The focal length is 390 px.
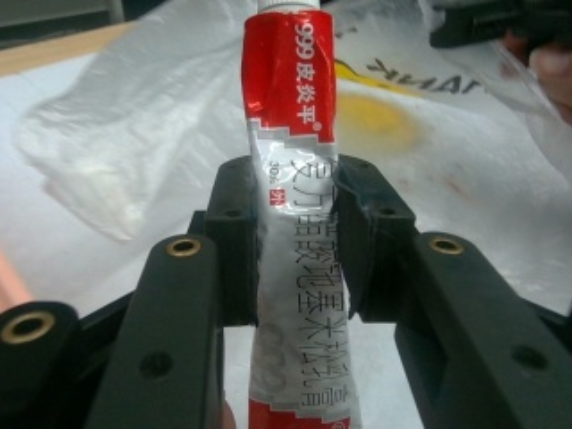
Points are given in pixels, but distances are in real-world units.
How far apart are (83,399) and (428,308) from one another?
6.0 cm

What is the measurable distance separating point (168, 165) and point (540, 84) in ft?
0.81

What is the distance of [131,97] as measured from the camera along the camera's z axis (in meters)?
0.35

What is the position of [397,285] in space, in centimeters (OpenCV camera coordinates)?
(2.4, 1.5, 8.4)

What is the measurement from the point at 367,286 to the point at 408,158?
282 mm

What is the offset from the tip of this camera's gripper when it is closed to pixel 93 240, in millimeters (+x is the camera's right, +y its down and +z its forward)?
(-123, 21, 133)

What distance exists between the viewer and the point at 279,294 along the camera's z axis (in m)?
0.10

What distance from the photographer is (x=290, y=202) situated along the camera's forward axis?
0.315ft

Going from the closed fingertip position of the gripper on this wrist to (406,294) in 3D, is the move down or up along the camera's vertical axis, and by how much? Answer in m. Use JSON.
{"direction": "down", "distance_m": 0.021}

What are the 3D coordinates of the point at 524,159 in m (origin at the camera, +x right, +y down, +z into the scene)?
(0.224, -0.051, 0.370)

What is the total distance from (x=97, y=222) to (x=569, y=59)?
0.948 ft

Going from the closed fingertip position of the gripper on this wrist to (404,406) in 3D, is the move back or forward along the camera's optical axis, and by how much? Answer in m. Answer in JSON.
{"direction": "forward", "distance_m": 0.089}

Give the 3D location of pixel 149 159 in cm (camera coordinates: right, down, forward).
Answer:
(-10.6, -4.2, 29.7)

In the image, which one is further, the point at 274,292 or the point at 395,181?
the point at 395,181

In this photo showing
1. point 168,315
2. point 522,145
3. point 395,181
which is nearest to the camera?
point 168,315

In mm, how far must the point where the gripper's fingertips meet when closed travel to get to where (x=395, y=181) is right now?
230

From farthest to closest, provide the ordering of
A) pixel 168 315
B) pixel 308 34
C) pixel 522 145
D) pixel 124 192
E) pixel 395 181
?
pixel 522 145, pixel 395 181, pixel 124 192, pixel 308 34, pixel 168 315

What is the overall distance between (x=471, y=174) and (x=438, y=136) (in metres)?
0.05

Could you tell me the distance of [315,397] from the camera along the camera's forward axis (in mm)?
96

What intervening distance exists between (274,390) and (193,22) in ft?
1.13

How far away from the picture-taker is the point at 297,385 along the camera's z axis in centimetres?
9.6

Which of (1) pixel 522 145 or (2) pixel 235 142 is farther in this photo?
(1) pixel 522 145

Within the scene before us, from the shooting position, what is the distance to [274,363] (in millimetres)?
97

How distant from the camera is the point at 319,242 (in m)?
0.10

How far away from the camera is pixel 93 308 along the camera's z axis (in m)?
0.21

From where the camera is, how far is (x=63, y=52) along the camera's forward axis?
1.353ft

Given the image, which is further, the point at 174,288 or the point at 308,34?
the point at 308,34
